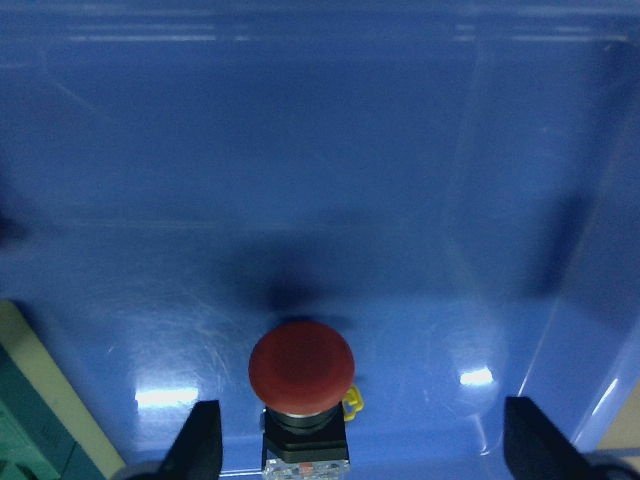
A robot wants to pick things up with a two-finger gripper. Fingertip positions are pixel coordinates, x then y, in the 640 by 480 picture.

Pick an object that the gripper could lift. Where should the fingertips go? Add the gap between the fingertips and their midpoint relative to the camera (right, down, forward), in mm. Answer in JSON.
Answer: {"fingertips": [[206, 314], [379, 368]], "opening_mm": 76, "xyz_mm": [-9, 40, 181]}

